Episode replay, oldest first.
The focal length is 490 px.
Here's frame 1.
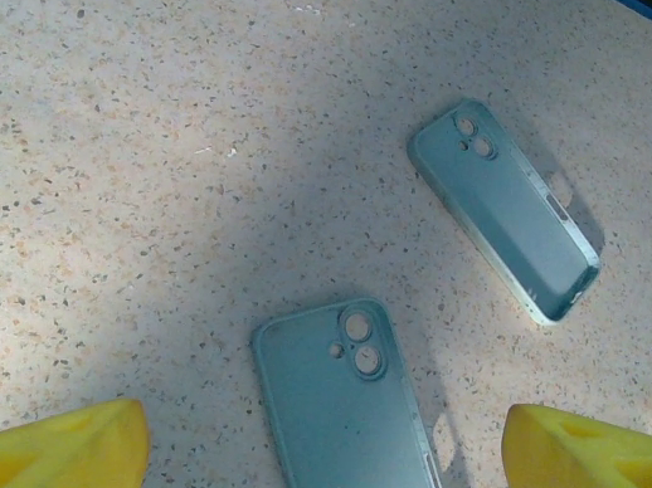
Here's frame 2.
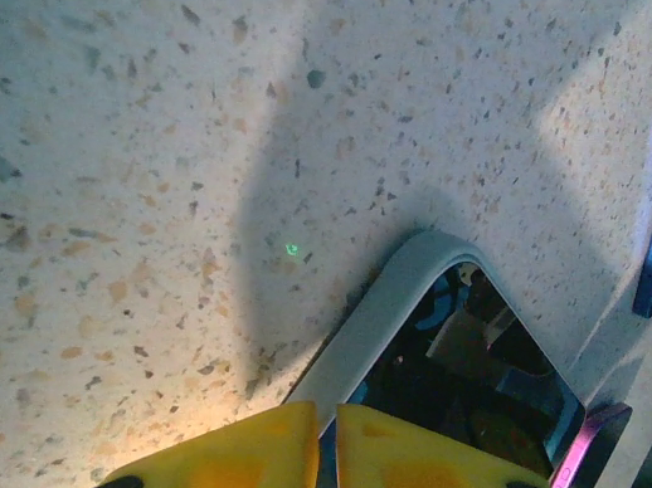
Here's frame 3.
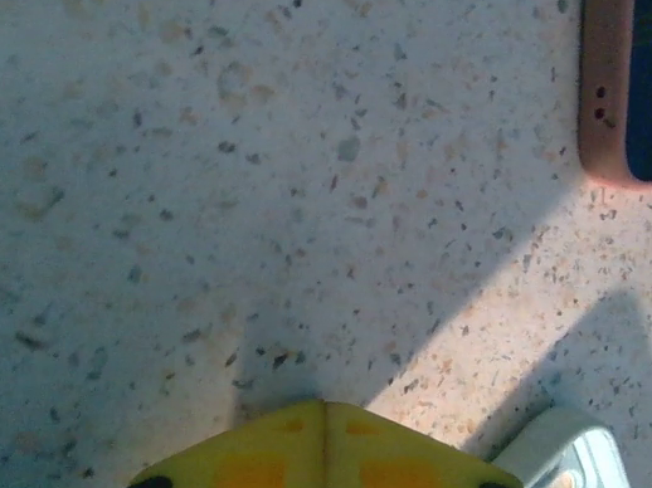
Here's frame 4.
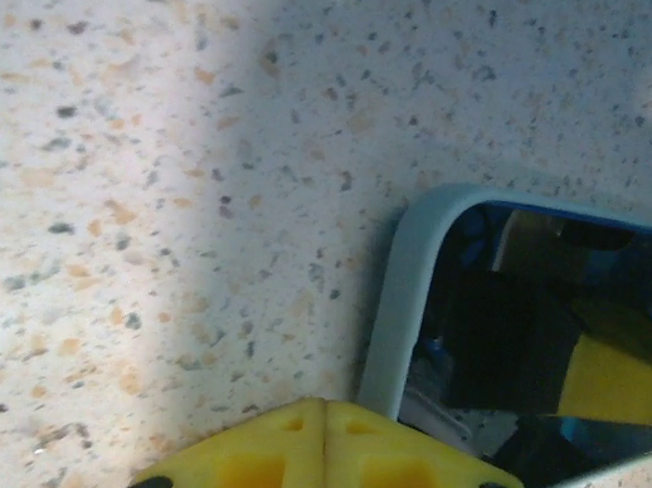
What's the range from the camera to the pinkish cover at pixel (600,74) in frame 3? Roughly 0.109 m from the viewpoint.
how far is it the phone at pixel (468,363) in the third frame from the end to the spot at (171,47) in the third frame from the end I get 0.098 m.
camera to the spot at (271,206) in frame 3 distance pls Somewhere near 0.082 m.
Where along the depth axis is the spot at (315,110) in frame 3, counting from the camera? That's 0.084 m.
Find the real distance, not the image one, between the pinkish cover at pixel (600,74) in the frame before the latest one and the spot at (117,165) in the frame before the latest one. About 0.102 m apart.
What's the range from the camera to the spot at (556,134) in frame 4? Looks like 0.127 m.
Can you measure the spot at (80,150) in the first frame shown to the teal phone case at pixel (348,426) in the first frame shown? Around 0.191 m.
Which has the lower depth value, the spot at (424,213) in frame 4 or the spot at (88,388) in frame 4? That's the spot at (88,388) in frame 4.
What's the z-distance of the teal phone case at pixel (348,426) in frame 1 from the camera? Maybe 0.242 m.
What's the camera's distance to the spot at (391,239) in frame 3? I'd say 0.095 m.
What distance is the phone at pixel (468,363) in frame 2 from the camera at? Close to 0.122 m.
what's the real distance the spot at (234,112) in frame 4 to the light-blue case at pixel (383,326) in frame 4 Looks like 0.047 m.
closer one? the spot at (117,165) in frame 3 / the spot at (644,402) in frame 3 The spot at (117,165) in frame 3, by the look of it.
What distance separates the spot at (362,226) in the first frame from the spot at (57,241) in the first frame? Around 0.158 m.
